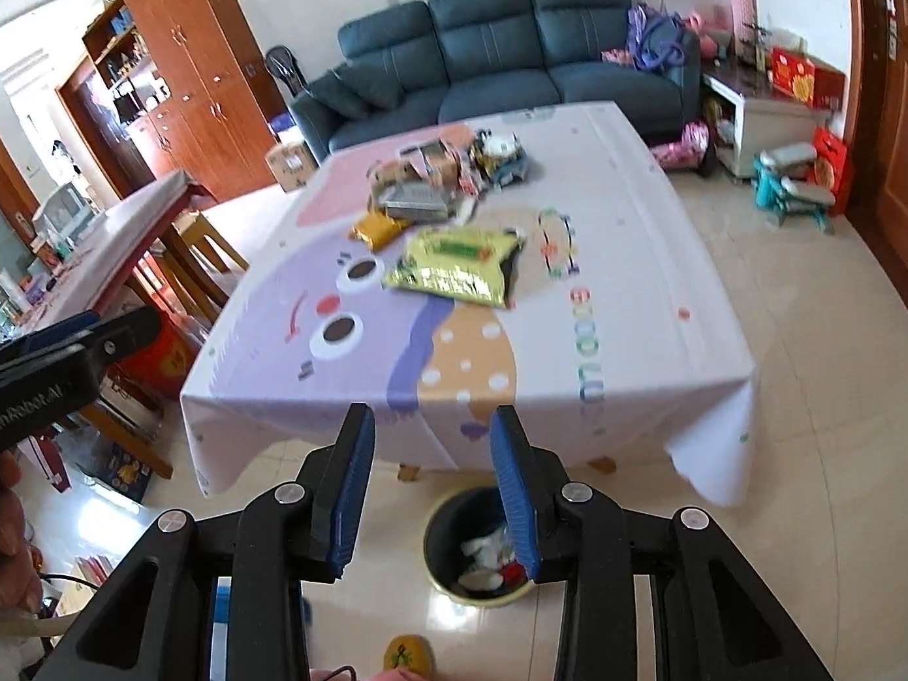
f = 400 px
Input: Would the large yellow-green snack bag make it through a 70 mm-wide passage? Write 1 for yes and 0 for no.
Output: 0
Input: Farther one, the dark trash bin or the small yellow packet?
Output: dark trash bin
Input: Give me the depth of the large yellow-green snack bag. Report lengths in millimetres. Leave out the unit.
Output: 502
